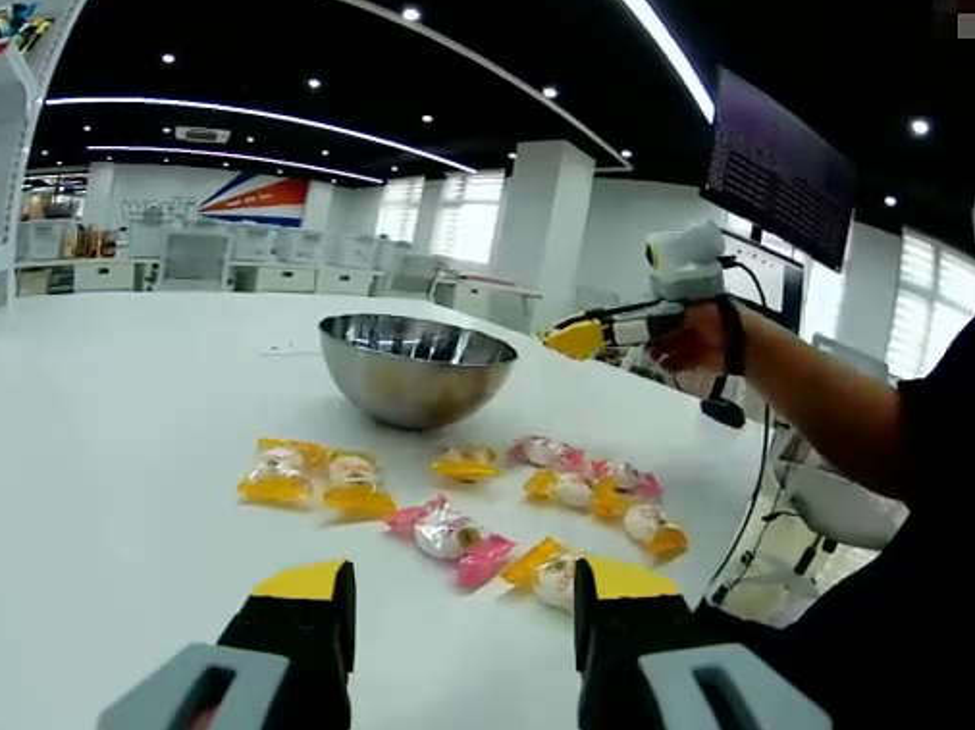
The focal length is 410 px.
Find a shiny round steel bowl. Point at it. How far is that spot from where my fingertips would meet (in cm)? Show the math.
Where the fingertips would meet: pixel (457, 526), depth ≈ 12.4 cm
Shiny round steel bowl: pixel (411, 372), depth ≈ 31.7 cm
Forward = object depth - fingertip depth = 31.7 - 12.4 = 19.3 cm
Right of the fingertips ≈ -4.0 cm
Down from the fingertips ≈ -4.8 cm
Distance = sqrt(forward^2 + right^2 + down^2) = sqrt(19.3^2 + (-4.0)^2 + (-4.8)^2) = 20.3 cm
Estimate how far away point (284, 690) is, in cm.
4.6
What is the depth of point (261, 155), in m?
5.56
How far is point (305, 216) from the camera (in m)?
6.12
